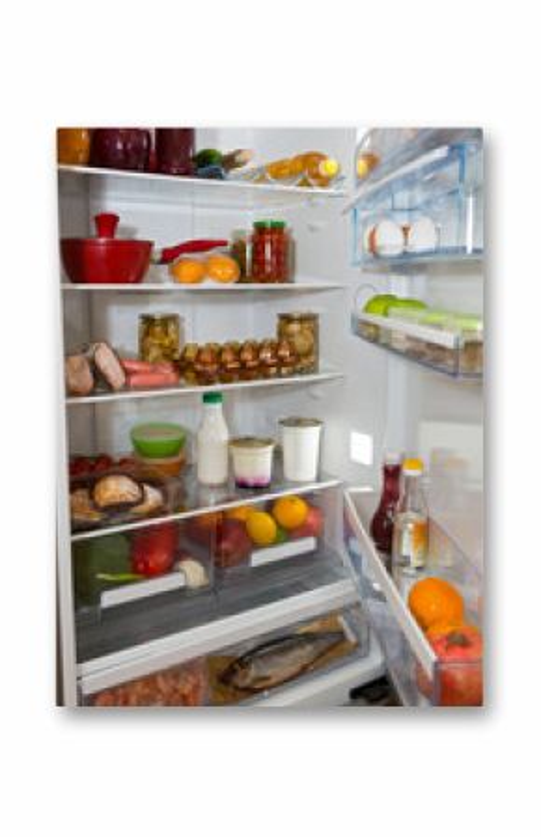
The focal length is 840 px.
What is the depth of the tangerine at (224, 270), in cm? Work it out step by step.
Edges: (205, 269), (239, 269)
Actual size ≈ 6.5 cm
Size in the image = 239 - 205 = 34 px
Depth = focal length · actual size / size in the image = 840 · 6.5 / 34 = 160.6 cm
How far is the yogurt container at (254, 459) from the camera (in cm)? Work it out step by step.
Edges: (252, 436), (252, 488)
Actual size ≈ 10.2 cm
Size in the image = 488 - 436 = 52 px
Depth = focal length · actual size / size in the image = 840 · 10.2 / 52 = 164.8 cm
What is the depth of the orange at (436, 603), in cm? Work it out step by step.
Edges: (407, 603), (464, 603)
Actual size ≈ 10.0 cm
Size in the image = 464 - 407 = 57 px
Depth = focal length · actual size / size in the image = 840 · 10.0 / 57 = 147.4 cm
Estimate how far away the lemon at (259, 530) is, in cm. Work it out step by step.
Edges: (261, 510), (261, 547)
Actual size ≈ 7.4 cm
Size in the image = 547 - 510 = 37 px
Depth = focal length · actual size / size in the image = 840 · 7.4 / 37 = 168.0 cm
